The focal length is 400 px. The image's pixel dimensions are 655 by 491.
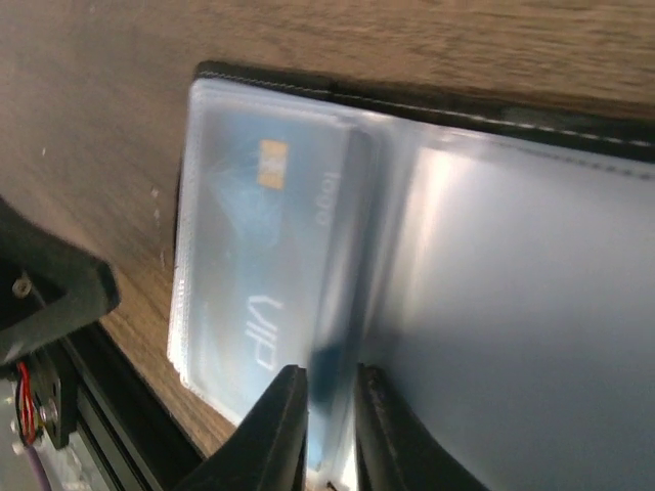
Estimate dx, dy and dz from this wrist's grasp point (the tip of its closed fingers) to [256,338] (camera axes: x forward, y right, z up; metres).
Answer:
(0.013, -0.020, 0.009)

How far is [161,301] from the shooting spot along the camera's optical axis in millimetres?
167

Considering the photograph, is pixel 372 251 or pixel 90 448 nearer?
pixel 372 251

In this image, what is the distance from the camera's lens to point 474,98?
0.075 metres

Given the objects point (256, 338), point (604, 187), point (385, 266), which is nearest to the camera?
point (604, 187)

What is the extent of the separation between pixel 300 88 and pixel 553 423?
9.1 cm

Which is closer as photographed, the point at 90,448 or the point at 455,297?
the point at 455,297

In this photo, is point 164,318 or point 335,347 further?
point 164,318

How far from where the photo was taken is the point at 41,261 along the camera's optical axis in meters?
0.116

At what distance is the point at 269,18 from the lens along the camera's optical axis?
0.350ft

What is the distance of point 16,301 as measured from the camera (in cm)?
14.4

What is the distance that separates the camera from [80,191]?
0.213 meters

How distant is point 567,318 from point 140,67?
165 mm

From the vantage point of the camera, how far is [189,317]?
0.411 ft

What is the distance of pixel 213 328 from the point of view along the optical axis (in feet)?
0.388

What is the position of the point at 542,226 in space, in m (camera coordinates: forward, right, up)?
(0.063, 0.035, 0.003)

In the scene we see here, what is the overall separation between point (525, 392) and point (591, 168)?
0.128 ft

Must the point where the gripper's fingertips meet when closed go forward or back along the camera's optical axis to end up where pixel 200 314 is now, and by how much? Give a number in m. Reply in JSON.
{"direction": "forward", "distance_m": 0.026}

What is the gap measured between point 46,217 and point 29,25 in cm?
11.4

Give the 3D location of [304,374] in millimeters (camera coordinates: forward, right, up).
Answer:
(86, -5, -28)

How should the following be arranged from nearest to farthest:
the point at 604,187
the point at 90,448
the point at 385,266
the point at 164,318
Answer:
the point at 604,187 → the point at 385,266 → the point at 164,318 → the point at 90,448

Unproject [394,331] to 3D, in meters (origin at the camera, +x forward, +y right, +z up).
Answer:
(0.083, 0.014, -0.018)

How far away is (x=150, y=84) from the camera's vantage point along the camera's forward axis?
5.96 inches

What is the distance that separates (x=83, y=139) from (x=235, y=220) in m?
0.146

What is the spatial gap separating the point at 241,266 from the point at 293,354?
2.7cm

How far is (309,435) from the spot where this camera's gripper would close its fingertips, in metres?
0.016

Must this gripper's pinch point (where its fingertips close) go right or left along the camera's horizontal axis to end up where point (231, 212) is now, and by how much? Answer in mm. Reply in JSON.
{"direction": "left", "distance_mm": 26}
